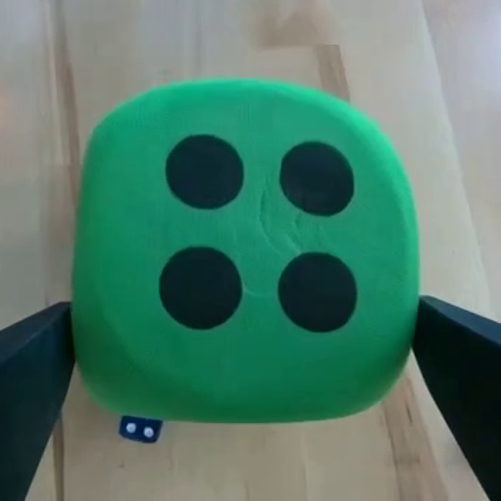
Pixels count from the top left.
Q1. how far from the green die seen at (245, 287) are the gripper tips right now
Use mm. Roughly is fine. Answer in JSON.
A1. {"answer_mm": 18}

